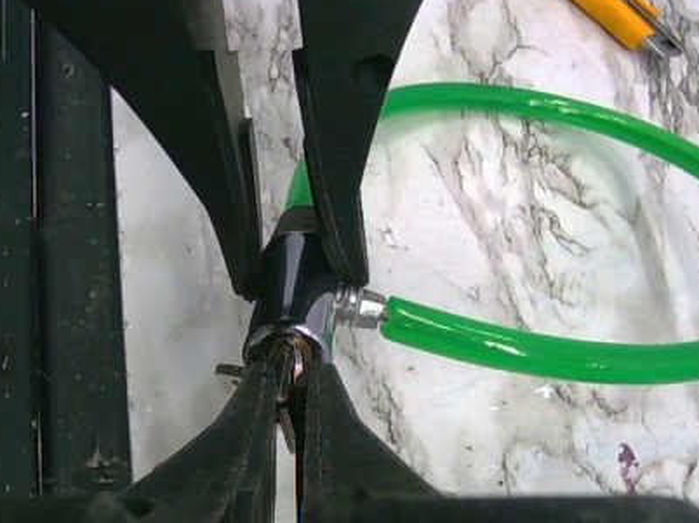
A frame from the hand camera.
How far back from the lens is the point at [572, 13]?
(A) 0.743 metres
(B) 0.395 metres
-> (B)
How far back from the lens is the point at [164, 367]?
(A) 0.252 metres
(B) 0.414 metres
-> (A)
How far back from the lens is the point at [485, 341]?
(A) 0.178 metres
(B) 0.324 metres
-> (A)
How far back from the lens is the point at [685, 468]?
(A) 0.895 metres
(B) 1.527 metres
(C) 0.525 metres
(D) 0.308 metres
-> (D)
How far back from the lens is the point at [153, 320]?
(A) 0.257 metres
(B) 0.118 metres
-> (A)
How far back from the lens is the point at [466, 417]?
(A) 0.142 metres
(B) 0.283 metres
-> (B)
